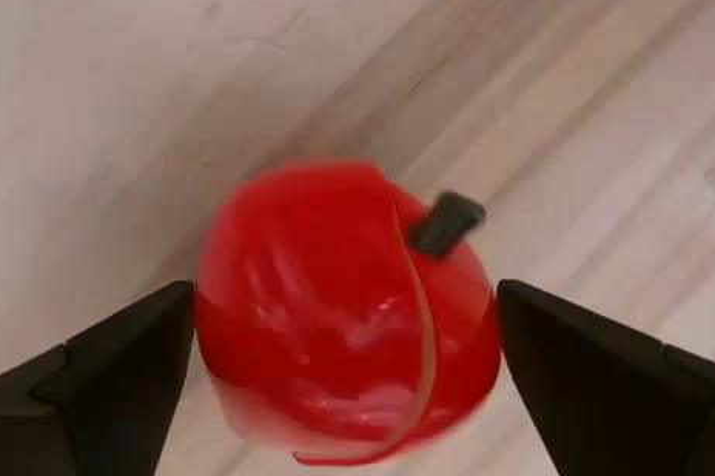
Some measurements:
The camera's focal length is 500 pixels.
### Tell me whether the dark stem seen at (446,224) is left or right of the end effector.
right

